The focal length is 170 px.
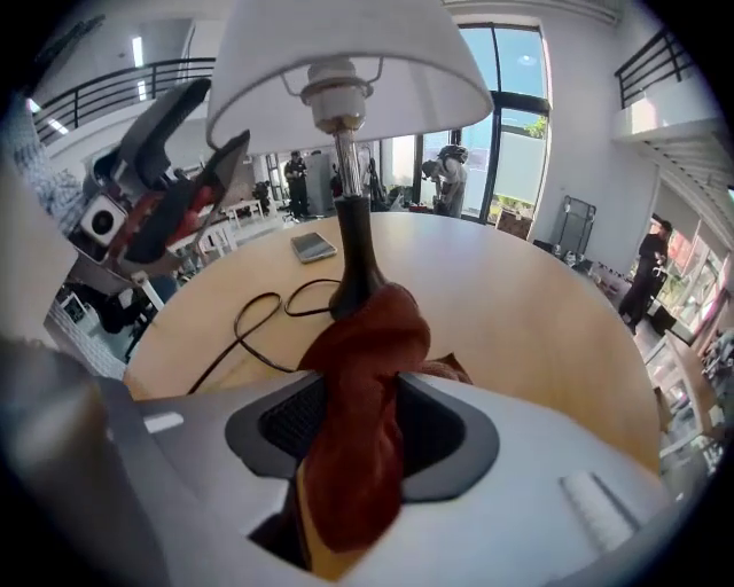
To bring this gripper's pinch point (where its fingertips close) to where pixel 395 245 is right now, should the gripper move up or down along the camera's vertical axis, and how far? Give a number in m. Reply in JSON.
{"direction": "up", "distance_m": 0.152}

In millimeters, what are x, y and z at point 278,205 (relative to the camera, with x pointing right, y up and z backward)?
(-2929, 2832, -5222)

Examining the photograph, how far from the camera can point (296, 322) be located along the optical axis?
0.695ft

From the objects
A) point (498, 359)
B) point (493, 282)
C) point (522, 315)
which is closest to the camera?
point (498, 359)

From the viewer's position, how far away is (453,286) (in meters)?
0.263

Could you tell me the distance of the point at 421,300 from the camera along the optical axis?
23.7 centimetres

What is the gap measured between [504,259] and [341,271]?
0.379 meters

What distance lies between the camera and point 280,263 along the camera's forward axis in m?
0.348

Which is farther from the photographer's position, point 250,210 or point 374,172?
point 250,210

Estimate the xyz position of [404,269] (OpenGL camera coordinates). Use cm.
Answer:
(7.2, 3.4, -30.5)

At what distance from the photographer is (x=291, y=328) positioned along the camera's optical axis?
8.03 inches

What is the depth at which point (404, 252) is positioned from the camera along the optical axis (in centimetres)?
36.3

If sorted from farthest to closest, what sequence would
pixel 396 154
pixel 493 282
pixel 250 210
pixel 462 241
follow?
1. pixel 250 210
2. pixel 396 154
3. pixel 462 241
4. pixel 493 282

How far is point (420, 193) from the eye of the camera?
10.844ft

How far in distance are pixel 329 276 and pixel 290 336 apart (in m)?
0.131

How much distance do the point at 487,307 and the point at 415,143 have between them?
3.981 metres

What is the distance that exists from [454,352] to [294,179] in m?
5.113

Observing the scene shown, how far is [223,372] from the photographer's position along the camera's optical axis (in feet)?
0.493

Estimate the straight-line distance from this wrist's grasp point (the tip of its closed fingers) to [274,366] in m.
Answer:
0.105

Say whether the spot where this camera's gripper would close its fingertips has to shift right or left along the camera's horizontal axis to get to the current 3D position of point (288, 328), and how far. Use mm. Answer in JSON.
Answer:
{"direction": "left", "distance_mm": 88}

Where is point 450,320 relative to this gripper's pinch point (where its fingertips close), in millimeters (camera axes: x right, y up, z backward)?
(117, 12, -99)

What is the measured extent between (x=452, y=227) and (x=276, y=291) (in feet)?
1.782

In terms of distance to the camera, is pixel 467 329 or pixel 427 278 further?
pixel 427 278

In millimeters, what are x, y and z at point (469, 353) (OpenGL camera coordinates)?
(115, -71, -165)

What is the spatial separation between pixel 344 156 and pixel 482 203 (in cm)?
374.4

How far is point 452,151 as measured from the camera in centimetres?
172.8
